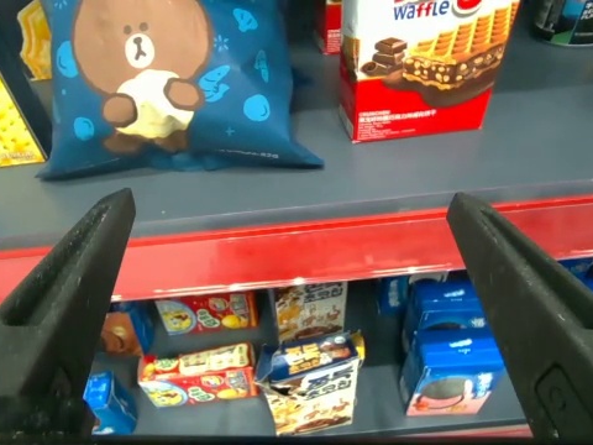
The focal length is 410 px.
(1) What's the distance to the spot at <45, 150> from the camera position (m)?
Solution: ~0.297 m
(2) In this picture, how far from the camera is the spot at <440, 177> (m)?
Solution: ~0.281 m
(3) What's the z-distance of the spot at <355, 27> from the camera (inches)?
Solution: ~10.2 in
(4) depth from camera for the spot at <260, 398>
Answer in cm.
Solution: ~54.2 cm
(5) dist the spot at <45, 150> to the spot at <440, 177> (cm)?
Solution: ~28.4 cm
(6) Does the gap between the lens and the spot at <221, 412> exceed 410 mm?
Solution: yes
